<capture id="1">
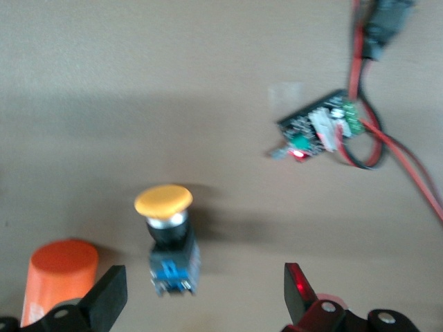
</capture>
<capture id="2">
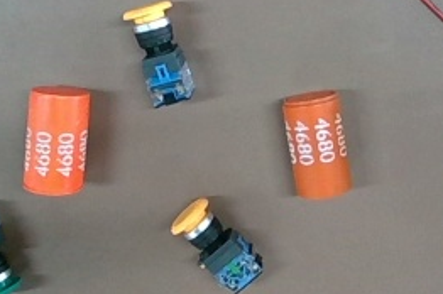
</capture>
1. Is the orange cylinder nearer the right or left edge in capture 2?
Right.
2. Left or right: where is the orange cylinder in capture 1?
Left.
